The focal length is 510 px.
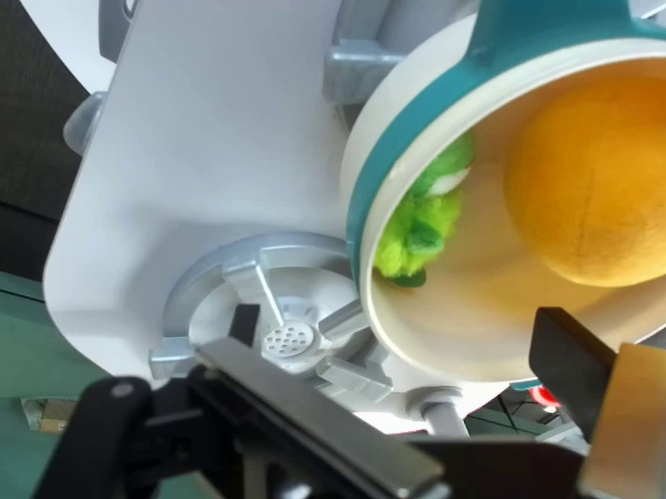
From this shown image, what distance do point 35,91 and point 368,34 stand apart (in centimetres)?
141.8

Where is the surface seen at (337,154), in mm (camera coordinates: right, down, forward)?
(2, -41, 220)

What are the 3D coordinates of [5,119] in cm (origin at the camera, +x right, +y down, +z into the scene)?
(-88.8, -35.4, 133.3)

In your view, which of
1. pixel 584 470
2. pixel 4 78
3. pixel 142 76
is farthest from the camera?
pixel 4 78

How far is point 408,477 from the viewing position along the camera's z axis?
73mm

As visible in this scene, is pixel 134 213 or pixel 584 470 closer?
pixel 584 470

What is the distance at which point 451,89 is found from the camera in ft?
0.429

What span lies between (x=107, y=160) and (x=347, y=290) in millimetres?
130

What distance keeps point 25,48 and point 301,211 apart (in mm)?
1339

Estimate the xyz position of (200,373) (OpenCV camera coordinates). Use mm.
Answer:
(-29, 27, 111)

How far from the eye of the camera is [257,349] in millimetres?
276

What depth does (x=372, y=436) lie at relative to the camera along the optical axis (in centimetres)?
8.6

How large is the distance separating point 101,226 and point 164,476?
146mm

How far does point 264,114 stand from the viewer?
0.664 ft

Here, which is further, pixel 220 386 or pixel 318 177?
pixel 318 177

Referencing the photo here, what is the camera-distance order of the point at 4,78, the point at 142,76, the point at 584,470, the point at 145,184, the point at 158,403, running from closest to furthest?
the point at 584,470
the point at 158,403
the point at 142,76
the point at 145,184
the point at 4,78

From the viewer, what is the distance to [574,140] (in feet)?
0.509

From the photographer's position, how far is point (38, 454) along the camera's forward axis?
1.487 metres

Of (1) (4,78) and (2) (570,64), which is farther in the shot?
(1) (4,78)

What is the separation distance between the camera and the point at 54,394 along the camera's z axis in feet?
4.744

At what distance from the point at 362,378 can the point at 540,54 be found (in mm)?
206

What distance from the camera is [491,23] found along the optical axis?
126 millimetres

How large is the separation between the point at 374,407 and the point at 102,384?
0.881 ft
